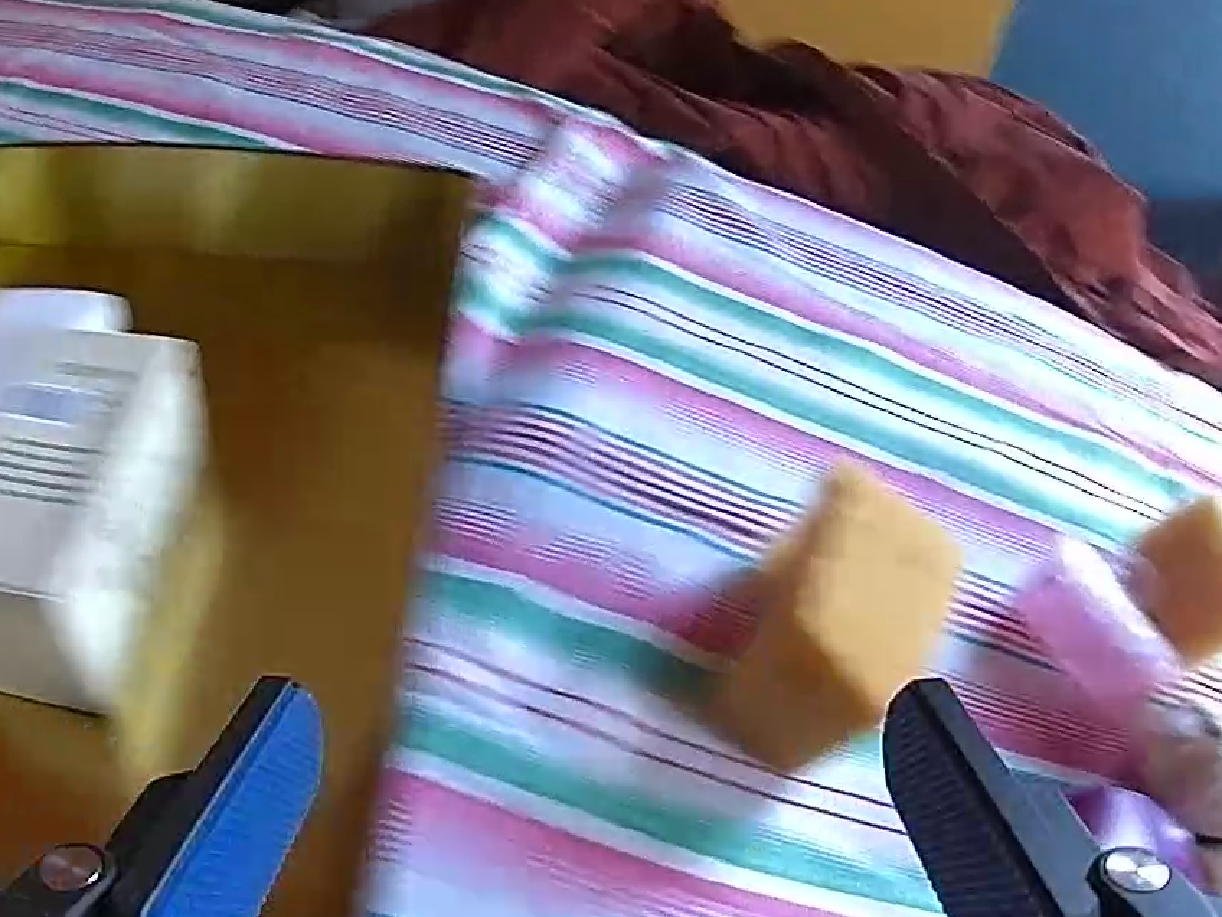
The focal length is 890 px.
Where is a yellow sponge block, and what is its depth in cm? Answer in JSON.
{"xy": [863, 578], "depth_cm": 23.0}
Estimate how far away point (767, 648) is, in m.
0.223
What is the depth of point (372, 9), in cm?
99.1
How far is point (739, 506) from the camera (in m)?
0.309
